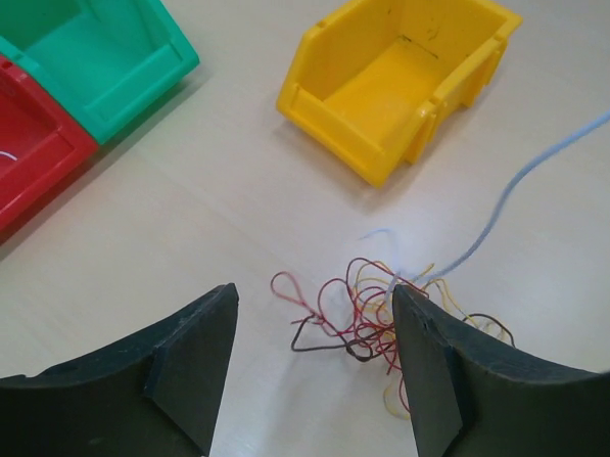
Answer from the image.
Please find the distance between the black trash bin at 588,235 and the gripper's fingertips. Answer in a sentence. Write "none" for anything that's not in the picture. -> none
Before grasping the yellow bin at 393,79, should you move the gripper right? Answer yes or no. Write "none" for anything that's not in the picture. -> yes
